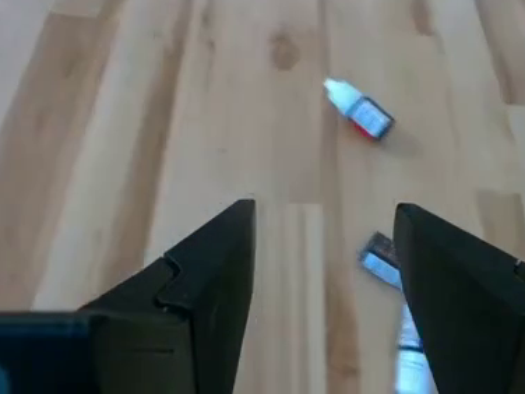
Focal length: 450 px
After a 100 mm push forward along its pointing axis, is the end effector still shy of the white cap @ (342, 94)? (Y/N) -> Y
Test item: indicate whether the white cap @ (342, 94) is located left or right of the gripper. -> Right
